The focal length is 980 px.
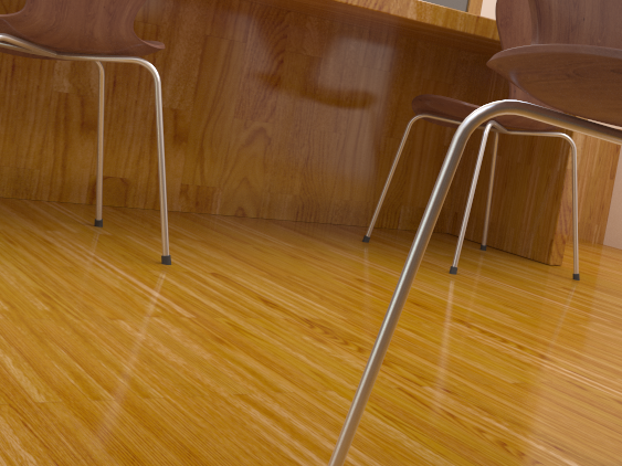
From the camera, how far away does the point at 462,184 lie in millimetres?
2951

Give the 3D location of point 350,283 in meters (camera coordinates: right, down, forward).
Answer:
(0.08, 0.10, 1.90)

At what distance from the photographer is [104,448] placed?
901 mm

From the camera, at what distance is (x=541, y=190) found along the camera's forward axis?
266cm

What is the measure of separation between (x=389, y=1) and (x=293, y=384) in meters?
1.25

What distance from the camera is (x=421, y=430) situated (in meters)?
1.08

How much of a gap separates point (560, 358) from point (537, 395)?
26 centimetres

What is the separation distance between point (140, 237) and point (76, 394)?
103 centimetres

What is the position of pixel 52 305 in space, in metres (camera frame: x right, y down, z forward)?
(-0.35, 0.10, 1.39)

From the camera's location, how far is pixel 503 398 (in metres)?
1.25

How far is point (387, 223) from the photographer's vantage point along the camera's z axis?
113 inches

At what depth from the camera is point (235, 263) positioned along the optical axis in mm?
1925

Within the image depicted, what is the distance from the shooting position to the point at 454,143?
0.79 meters

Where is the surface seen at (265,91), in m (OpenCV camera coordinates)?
(-0.12, -0.37, 2.59)

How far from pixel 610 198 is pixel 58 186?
6.44 ft

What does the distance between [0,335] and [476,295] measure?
3.43ft

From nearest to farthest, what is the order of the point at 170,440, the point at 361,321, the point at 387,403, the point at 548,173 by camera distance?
the point at 170,440 → the point at 387,403 → the point at 361,321 → the point at 548,173

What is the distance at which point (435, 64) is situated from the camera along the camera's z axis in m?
2.86

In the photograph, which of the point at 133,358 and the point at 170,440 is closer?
the point at 170,440

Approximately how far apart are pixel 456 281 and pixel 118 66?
96 centimetres

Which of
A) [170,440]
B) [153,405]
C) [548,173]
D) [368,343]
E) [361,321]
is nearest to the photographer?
[170,440]

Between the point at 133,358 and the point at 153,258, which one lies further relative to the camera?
the point at 153,258

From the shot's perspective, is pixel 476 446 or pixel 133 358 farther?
pixel 133 358
